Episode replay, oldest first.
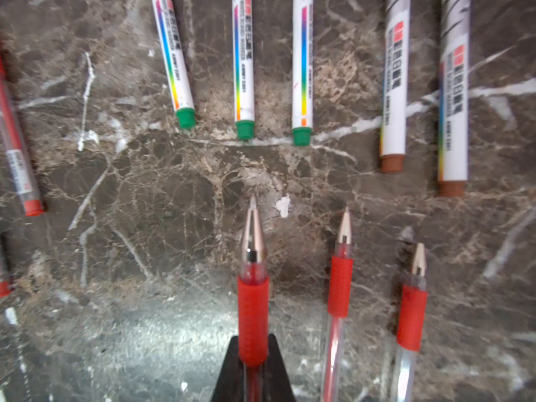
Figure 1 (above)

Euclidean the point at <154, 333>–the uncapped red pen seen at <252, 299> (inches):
4
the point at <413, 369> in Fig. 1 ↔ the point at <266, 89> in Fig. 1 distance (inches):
6
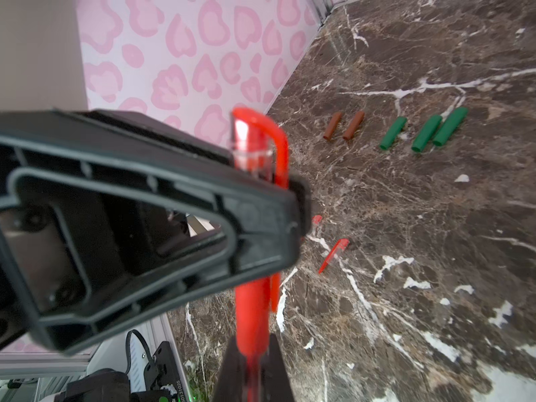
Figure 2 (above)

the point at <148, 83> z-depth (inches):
17
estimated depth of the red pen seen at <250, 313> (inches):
3
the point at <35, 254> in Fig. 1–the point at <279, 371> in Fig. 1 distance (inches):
7
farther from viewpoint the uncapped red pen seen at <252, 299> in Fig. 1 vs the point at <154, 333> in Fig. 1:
point at <154, 333> in Fig. 1
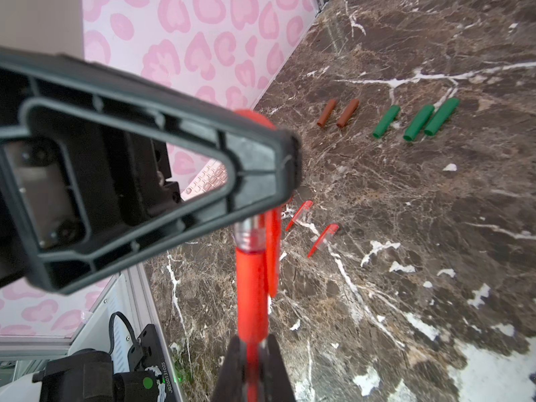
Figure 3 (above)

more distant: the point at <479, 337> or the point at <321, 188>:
point at <321, 188>
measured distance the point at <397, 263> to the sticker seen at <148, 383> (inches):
14
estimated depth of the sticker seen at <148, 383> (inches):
12
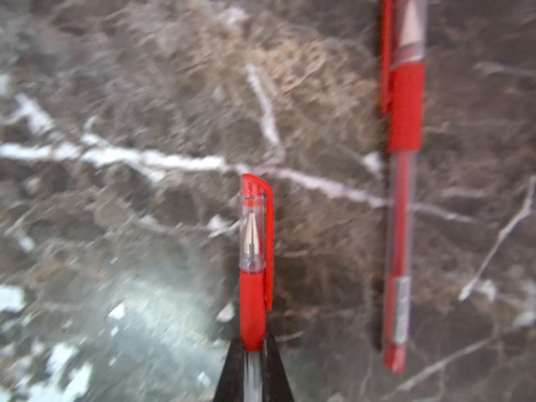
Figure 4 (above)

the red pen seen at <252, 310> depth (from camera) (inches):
3
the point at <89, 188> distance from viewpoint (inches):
4
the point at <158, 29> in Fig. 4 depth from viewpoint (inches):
4
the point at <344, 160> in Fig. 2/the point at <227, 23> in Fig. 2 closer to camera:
point at <344, 160> in Fig. 2
